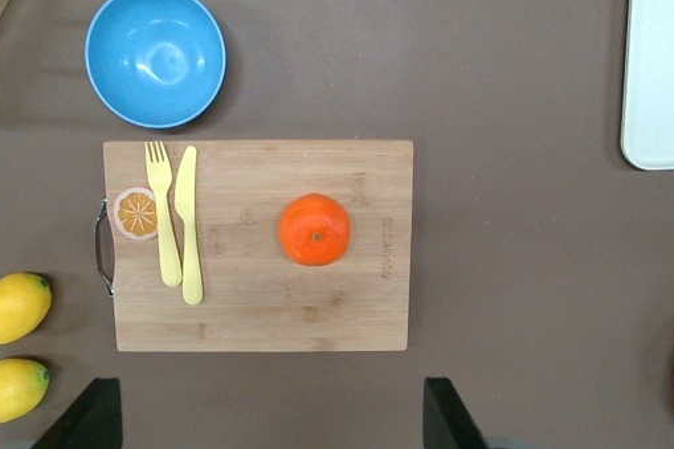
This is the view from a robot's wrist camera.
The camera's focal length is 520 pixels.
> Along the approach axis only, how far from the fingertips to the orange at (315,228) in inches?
13.1 in
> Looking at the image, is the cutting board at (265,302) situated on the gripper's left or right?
left
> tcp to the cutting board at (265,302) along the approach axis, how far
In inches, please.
15.7 in
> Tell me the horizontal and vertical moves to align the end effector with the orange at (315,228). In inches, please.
0.7 in to the right, 0.0 in up
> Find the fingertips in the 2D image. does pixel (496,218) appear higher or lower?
higher
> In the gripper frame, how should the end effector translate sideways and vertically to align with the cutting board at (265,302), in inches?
1.4 in to the left, 3.6 in down
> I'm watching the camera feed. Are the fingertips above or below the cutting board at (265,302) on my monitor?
below
